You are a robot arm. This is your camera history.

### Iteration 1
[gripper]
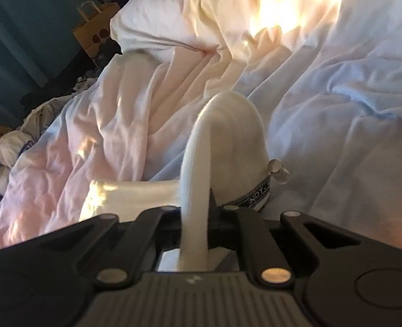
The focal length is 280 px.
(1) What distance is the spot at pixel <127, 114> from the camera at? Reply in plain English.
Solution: The spot at pixel <127, 114> sits 13.7 inches from the camera.
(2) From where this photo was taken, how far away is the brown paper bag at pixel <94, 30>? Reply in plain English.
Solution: In this image, the depth of the brown paper bag at pixel <94, 30> is roughly 53.7 inches.
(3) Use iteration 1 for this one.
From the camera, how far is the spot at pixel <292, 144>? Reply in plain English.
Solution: The spot at pixel <292, 144> appears at a camera distance of 7.9 inches.
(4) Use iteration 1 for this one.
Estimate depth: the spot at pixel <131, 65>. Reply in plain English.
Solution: The distance from the camera to the spot at pixel <131, 65> is 18.5 inches.

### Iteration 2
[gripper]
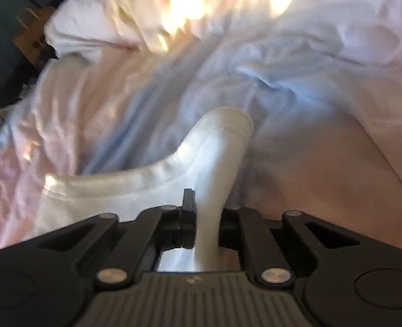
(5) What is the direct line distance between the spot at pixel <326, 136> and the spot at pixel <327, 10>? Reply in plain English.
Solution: The actual distance between the spot at pixel <326, 136> and the spot at pixel <327, 10> is close to 5.0 inches.
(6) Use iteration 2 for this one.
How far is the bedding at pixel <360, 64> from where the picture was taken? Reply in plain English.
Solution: The depth of the bedding at pixel <360, 64> is 6.8 inches.
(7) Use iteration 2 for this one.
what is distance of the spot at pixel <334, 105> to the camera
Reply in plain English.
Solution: Measured from the camera, the spot at pixel <334, 105> is 6.5 inches away.
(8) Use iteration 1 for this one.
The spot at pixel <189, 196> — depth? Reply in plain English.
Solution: The z-distance from the camera to the spot at pixel <189, 196> is 3.5 inches.
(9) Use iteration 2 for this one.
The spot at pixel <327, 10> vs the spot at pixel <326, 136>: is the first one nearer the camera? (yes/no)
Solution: No
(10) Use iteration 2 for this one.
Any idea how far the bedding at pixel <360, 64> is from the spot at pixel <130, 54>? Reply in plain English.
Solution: The real-world distance between the bedding at pixel <360, 64> and the spot at pixel <130, 54> is approximately 12.2 inches.
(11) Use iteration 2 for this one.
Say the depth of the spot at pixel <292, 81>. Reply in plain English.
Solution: From where the picture was taken, the spot at pixel <292, 81> is about 7.5 inches away.
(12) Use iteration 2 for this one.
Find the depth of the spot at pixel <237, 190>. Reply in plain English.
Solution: The picture puts the spot at pixel <237, 190> at a depth of 7.3 inches.
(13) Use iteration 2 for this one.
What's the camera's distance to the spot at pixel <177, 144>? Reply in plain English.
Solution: Relative to the camera, the spot at pixel <177, 144> sits at a depth of 9.1 inches.
